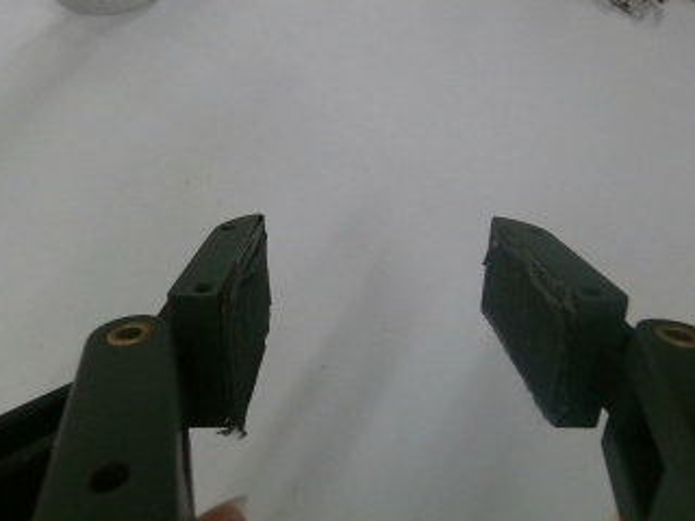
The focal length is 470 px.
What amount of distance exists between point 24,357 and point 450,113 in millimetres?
180

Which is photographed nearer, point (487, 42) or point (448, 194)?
point (448, 194)

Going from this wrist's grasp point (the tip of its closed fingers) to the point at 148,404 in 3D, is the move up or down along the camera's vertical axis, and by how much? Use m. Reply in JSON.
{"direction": "down", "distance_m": 0.023}

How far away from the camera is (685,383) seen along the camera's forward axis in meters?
0.063

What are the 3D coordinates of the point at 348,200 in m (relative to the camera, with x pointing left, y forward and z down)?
(0.000, 0.179, -0.023)

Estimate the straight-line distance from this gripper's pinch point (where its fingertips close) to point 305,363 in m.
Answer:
0.067

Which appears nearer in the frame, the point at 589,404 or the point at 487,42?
the point at 589,404

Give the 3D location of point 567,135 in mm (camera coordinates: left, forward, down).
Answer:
(-90, 191, -51)

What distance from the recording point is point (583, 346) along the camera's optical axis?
78 mm

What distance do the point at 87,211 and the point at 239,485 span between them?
112 millimetres

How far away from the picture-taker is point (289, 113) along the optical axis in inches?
7.51

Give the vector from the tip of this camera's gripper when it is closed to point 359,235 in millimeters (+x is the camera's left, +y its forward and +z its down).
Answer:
(0, 66, -5)

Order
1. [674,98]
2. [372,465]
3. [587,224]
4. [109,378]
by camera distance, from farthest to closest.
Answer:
[674,98]
[587,224]
[372,465]
[109,378]

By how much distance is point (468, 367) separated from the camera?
160 millimetres

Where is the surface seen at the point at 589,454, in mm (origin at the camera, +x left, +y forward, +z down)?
(-79, 152, 63)

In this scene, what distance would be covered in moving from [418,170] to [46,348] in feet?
0.479

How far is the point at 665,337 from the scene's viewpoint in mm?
72

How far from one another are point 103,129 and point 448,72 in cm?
14.3

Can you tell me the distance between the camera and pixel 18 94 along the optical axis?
19.0 centimetres

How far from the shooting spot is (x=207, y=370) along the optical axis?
0.257 feet

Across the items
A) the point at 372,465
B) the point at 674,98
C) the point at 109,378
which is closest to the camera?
the point at 109,378

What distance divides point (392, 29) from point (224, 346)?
0.177 m

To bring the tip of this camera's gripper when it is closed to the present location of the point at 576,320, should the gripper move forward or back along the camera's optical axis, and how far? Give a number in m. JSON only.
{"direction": "back", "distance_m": 0.031}

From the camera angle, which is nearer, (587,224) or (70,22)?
(587,224)

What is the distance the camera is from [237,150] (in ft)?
0.604

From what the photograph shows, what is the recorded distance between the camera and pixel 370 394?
0.156 metres

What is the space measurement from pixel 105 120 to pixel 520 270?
0.171m
